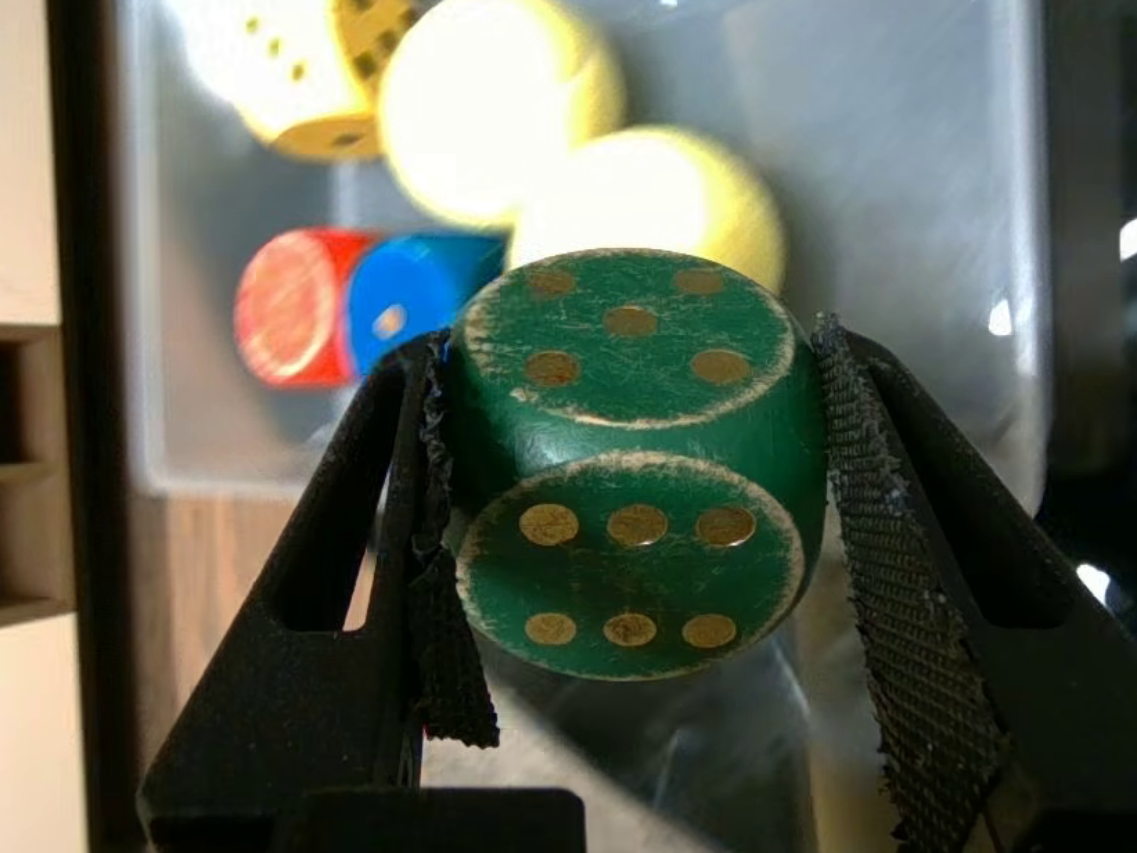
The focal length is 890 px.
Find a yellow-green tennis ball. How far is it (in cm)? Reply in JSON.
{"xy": [504, 83], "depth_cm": 22.4}
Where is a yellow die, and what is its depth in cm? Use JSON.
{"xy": [331, 17], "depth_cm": 26.3}
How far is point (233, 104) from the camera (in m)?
0.303
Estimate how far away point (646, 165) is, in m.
0.204
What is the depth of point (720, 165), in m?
0.207
